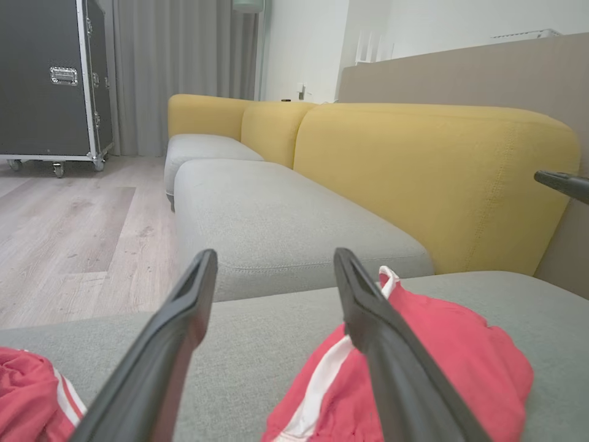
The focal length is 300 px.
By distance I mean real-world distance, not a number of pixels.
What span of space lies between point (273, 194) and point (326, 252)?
0.332 m

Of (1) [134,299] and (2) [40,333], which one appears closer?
(2) [40,333]

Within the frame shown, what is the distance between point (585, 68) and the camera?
0.780m

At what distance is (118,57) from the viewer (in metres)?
2.791

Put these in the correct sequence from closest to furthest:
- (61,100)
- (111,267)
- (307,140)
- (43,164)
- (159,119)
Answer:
(111,267) → (307,140) → (61,100) → (43,164) → (159,119)

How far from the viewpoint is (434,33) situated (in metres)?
1.533

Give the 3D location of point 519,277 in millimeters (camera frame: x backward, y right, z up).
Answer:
(-625, 457, -115)

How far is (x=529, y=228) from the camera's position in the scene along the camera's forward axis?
0.752 m

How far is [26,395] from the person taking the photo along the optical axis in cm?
18.4

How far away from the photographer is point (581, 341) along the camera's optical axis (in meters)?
0.399

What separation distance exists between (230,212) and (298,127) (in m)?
1.023

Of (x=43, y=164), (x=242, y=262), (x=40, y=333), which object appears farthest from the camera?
(x=43, y=164)

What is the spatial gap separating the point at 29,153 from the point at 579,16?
2894 mm

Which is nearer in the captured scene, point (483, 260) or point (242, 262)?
point (242, 262)

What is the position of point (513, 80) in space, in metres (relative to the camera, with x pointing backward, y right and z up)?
(-0.944, 0.661, 0.425)

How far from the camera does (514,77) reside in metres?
0.941

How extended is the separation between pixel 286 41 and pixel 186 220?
225.0 cm

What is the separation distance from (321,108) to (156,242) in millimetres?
997

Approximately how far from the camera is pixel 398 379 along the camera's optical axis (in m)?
0.067

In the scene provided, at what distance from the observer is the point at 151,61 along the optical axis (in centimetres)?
291.6

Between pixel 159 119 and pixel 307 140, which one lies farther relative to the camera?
pixel 159 119

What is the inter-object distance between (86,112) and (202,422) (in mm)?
2403

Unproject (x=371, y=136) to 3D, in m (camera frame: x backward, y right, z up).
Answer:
(-1.060, 0.262, 0.288)
